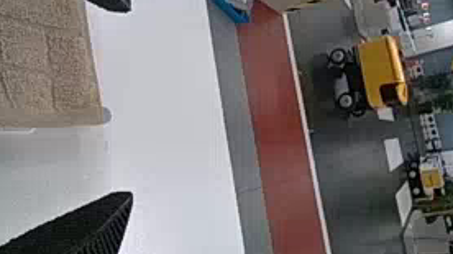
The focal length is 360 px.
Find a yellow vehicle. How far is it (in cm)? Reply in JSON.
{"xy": [370, 74], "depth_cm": 384.5}
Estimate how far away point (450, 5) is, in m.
13.06
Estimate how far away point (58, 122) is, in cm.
22.3
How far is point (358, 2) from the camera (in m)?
6.59
